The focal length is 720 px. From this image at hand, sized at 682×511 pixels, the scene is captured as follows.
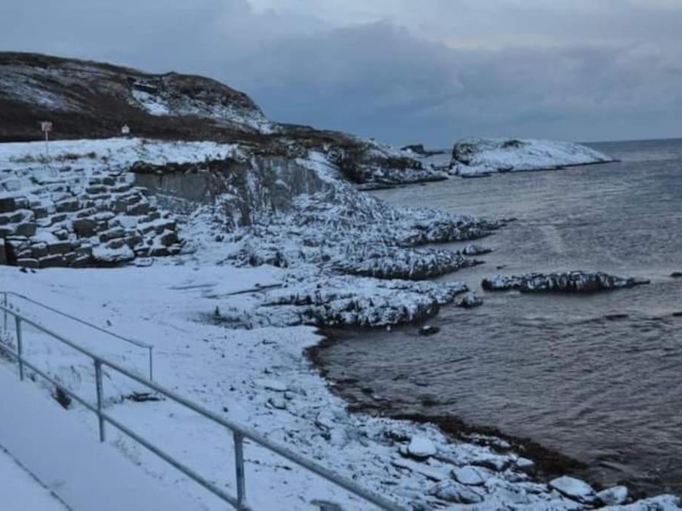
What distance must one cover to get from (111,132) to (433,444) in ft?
137

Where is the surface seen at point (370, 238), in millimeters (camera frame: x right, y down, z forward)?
(1491, -858, 36116)

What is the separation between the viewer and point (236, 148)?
39960 mm

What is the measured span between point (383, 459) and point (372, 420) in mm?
2031

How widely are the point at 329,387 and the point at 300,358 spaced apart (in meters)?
2.31

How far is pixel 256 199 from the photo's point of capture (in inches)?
1437

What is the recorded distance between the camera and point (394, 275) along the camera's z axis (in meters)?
28.8

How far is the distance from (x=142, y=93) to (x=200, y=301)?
2402 inches

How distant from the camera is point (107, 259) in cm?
2663

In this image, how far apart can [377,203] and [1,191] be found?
24357 millimetres

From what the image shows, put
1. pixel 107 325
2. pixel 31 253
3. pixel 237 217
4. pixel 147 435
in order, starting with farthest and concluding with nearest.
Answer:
pixel 237 217, pixel 31 253, pixel 107 325, pixel 147 435

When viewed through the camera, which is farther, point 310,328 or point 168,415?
point 310,328

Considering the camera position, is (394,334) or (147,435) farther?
(394,334)

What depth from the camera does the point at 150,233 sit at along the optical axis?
29013mm

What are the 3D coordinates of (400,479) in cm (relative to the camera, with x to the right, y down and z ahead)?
(89, 331, 1072)

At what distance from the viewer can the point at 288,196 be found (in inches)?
1523

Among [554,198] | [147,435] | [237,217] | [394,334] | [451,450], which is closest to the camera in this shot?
[147,435]

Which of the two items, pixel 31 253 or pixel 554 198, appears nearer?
pixel 31 253

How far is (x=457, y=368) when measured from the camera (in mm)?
17444

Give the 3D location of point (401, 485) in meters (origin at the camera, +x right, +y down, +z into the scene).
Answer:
(0.88, 3.32, 10.48)

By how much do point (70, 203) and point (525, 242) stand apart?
2292 centimetres

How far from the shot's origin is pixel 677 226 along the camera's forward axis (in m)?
41.8

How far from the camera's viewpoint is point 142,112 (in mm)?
68574
